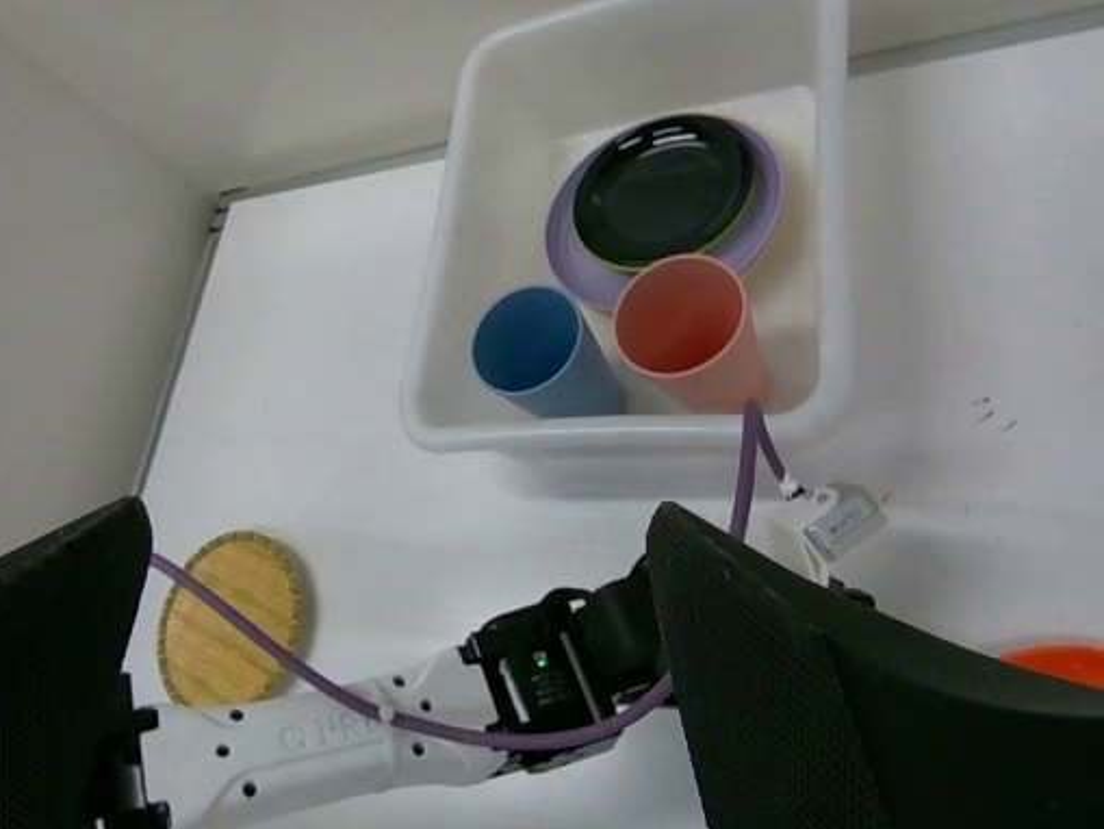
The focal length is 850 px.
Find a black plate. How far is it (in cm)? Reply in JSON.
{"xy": [662, 192], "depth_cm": 70.6}
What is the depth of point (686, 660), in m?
0.12
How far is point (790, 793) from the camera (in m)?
0.09
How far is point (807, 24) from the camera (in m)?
0.65
